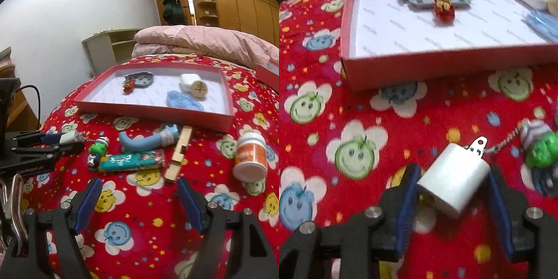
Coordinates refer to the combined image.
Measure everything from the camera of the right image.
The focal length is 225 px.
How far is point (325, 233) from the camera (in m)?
0.066
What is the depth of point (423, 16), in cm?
20.5
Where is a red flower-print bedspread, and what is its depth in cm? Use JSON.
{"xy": [322, 119], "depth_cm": 13.8}
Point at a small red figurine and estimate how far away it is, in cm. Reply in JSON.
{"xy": [443, 7], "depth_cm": 19.1}
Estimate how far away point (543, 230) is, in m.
0.066
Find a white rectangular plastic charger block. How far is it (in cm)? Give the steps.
Location: (454, 182)
Edges: (439, 154), (478, 187)
Size in pixels = sqrt((478 - 439)**2 + (187 - 154)**2) = 51 px
Actual size ~ 2.5 cm
Depth = focal length * actual size / size in pixels = 225 * 2.5 / 51 = 11.0 cm
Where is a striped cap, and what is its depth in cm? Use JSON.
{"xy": [536, 129], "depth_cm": 13.1}
